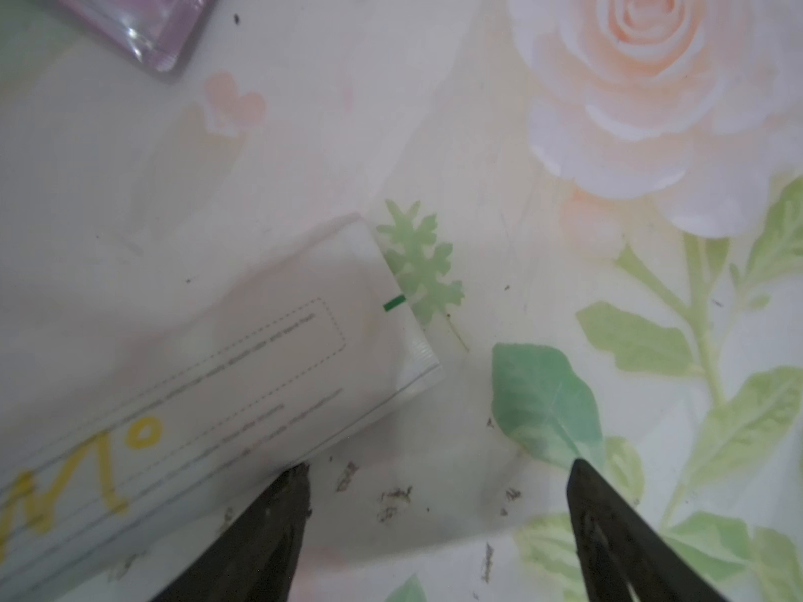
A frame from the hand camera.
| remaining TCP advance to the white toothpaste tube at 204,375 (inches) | 0.4 |
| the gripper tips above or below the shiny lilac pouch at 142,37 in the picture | below |
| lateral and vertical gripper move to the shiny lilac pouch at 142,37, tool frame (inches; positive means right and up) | (-3.1, 4.1) |
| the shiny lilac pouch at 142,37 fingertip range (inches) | 5.4 |
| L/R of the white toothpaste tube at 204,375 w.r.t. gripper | left |
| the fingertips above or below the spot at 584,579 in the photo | above |
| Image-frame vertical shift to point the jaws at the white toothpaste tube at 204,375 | up |
